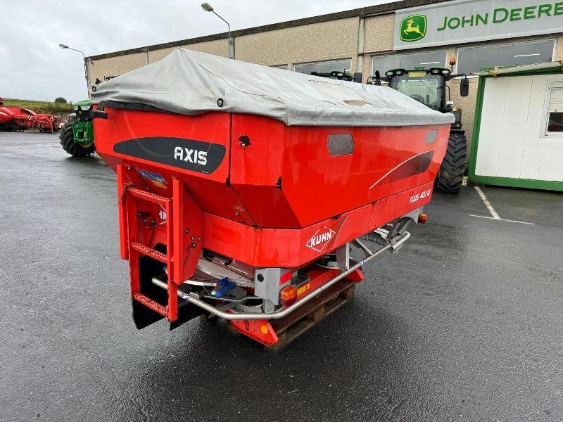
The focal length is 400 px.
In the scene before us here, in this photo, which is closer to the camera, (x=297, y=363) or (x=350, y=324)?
(x=297, y=363)

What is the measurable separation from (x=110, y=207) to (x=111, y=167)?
463cm

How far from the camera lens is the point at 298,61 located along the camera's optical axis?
16.2 metres

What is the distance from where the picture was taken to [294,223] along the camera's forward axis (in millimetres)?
2303

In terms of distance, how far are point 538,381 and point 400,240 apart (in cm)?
158

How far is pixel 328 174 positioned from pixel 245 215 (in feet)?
1.83

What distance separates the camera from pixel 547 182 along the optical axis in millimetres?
9805

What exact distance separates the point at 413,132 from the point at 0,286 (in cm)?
425

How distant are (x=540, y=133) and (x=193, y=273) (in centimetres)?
1015

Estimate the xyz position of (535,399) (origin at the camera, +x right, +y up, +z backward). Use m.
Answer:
(1.66, -1.23, -2.62)

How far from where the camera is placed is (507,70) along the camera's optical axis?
938 cm

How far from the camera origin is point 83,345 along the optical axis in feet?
10.1

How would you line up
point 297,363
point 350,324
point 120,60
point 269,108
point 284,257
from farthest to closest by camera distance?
point 120,60 > point 350,324 > point 297,363 > point 284,257 > point 269,108

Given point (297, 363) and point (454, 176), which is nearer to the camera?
point (297, 363)

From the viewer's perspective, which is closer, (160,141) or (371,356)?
(160,141)

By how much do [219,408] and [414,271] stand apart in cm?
302

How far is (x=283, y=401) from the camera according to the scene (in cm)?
257

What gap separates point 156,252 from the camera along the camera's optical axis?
2.69m

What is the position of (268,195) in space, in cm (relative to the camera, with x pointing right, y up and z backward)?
(-7, 8, -210)

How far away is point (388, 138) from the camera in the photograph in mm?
2961

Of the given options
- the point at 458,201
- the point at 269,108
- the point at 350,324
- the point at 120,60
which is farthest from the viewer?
the point at 120,60

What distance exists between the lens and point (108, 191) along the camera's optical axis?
8.84 meters

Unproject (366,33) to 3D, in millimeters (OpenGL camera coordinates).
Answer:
(3039, 6369, -14312)
